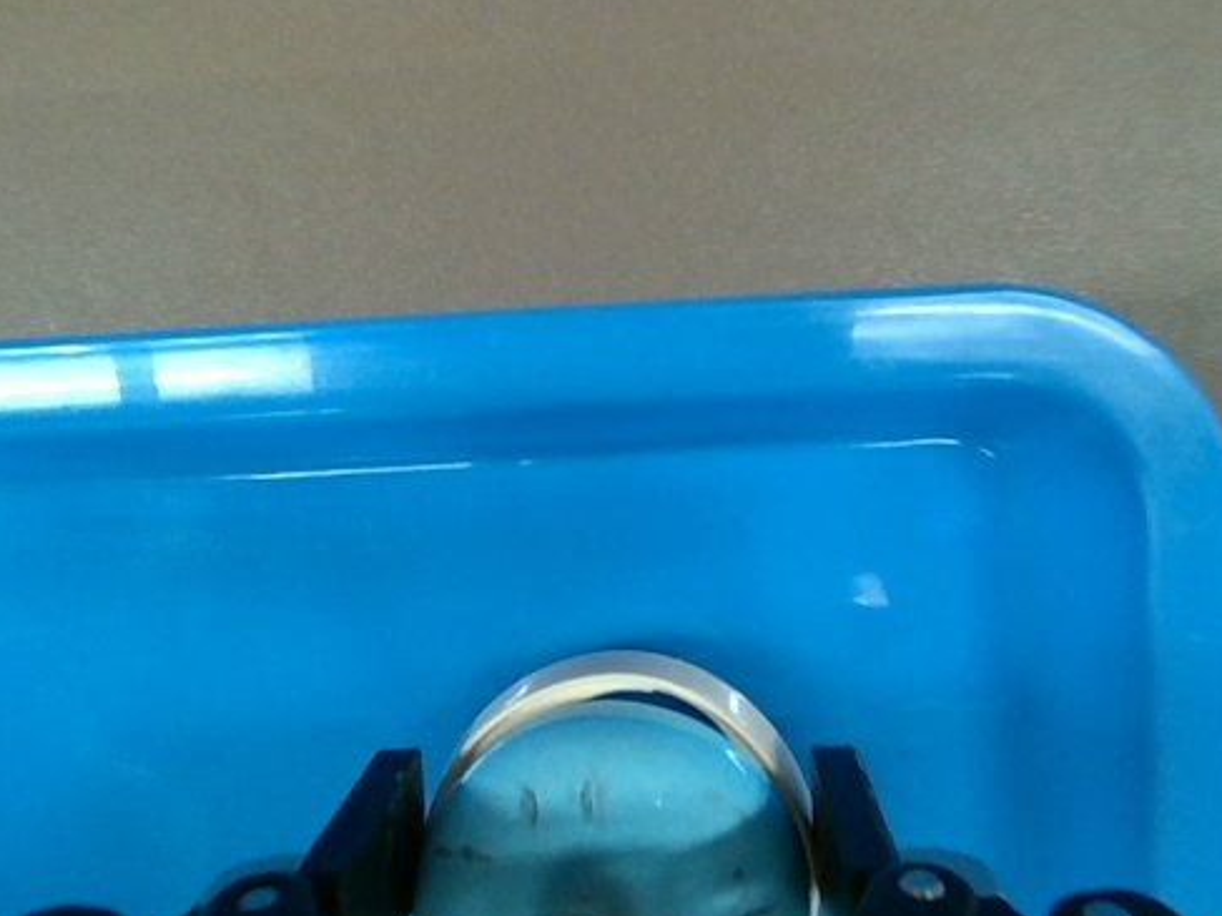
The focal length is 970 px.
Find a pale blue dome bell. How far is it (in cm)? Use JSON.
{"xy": [621, 831], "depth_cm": 12.7}
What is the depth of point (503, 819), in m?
0.129
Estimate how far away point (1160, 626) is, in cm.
14.0
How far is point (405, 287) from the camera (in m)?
0.170
